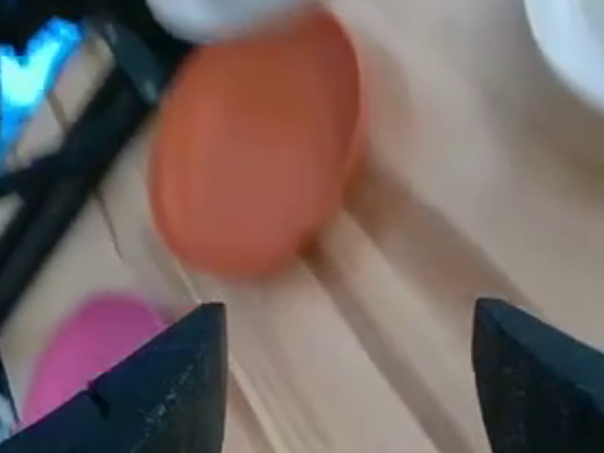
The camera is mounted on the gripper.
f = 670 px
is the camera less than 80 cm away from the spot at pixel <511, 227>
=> Yes
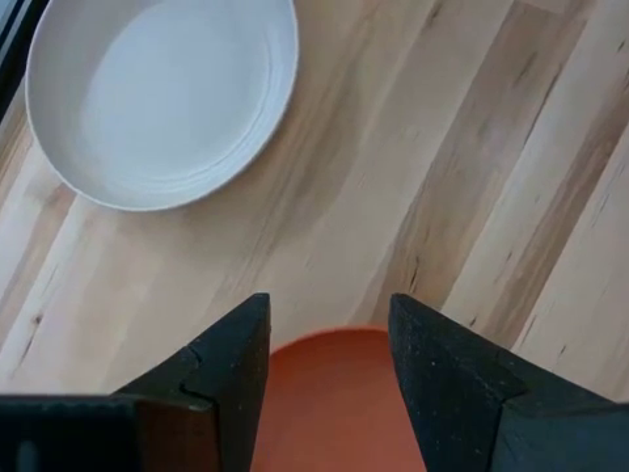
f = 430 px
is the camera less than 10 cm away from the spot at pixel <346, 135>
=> No
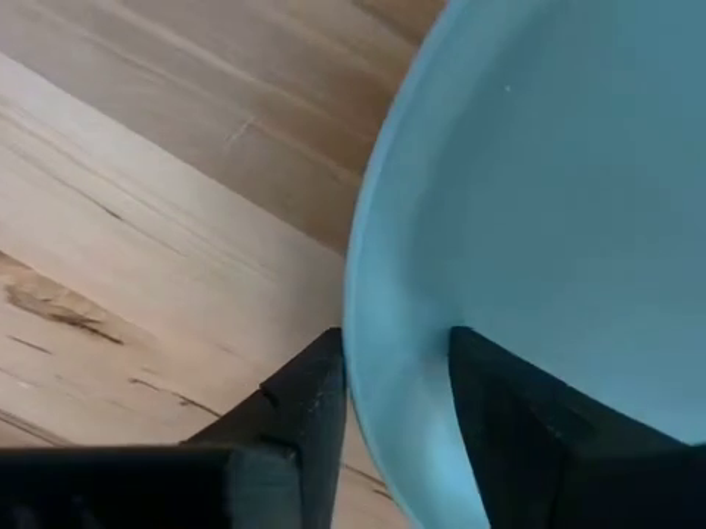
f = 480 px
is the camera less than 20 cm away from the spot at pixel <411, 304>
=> Yes
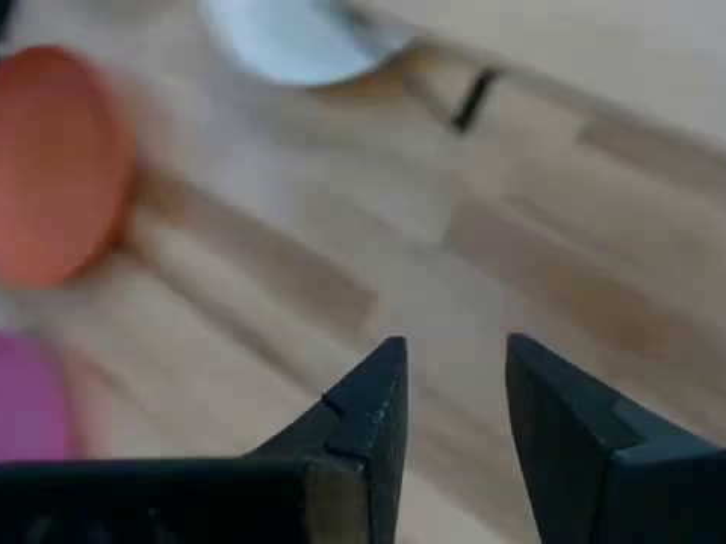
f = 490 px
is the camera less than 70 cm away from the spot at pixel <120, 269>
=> Yes
